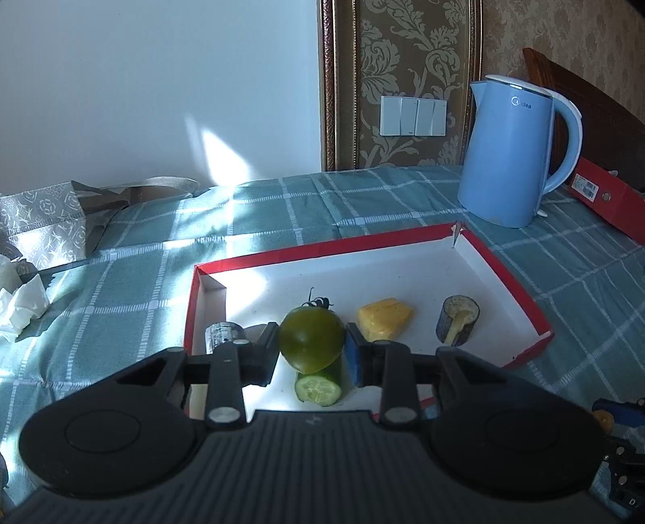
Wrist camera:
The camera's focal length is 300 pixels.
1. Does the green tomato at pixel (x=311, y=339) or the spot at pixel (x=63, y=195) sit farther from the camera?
spot at pixel (x=63, y=195)
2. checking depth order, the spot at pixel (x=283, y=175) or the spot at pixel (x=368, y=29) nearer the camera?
spot at pixel (x=368, y=29)
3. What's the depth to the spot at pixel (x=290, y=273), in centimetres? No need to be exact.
32
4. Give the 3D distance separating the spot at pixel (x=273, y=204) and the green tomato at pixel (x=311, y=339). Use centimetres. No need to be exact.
36
